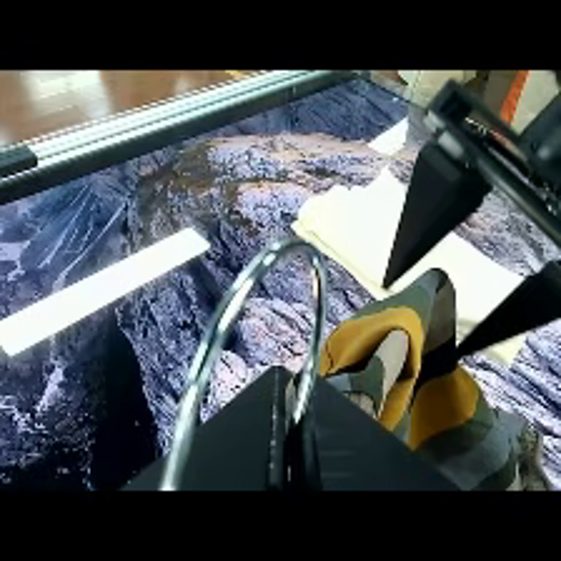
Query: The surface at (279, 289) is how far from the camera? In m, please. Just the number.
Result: 0.715
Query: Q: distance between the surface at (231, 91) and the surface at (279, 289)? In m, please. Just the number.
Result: 0.518
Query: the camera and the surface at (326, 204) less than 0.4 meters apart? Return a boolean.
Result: false
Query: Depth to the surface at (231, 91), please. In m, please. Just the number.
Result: 1.082
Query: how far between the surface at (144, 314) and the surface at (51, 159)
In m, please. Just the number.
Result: 0.360
